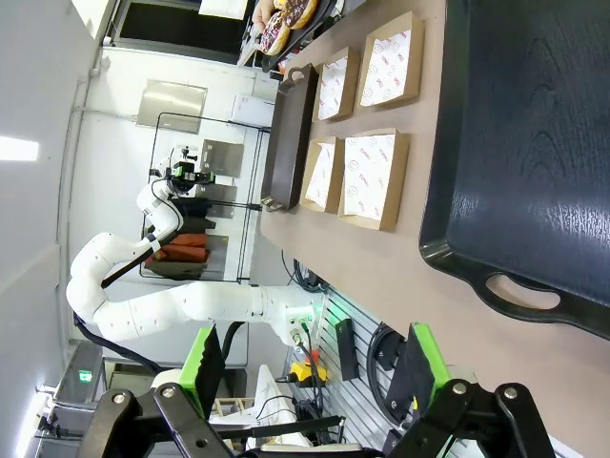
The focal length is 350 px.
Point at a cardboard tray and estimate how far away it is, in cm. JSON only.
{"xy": [335, 185], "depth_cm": 63.9}
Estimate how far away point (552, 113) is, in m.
0.252
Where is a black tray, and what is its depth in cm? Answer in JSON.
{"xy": [518, 207], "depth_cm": 29.1}
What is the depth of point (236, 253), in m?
4.493
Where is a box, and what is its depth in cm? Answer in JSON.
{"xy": [391, 73], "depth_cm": 50.2}
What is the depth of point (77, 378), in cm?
351.9
